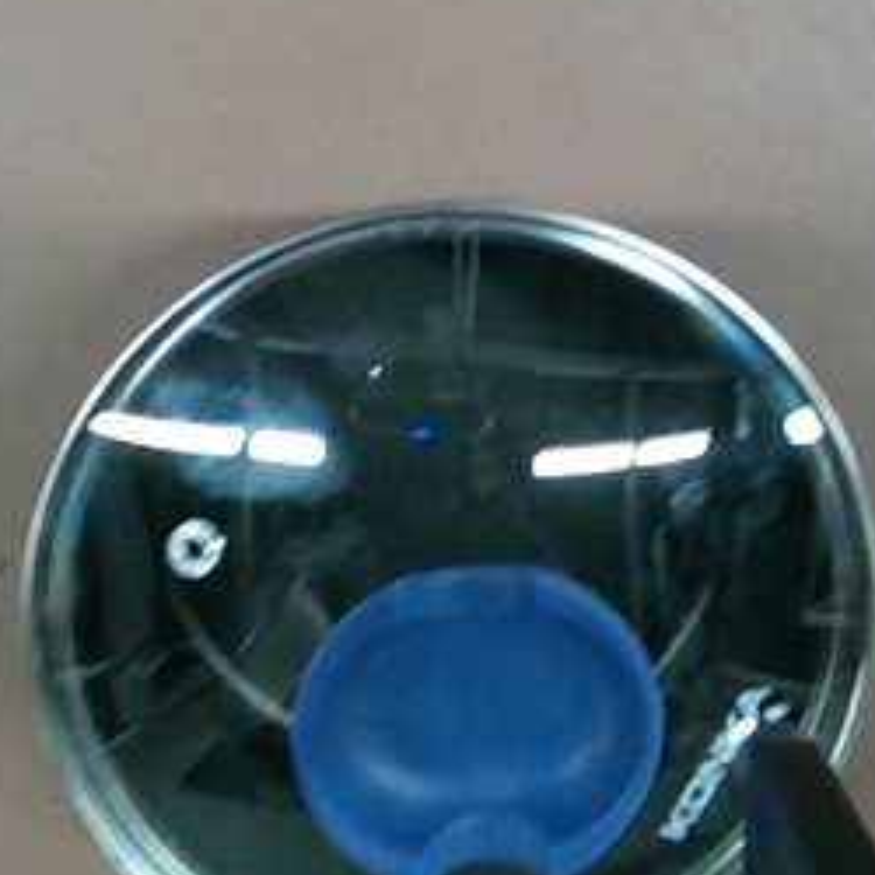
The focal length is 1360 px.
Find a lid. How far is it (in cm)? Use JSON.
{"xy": [481, 460], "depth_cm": 26.7}
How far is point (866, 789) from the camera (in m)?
0.370
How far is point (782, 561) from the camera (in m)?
0.264
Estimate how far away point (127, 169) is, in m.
0.343
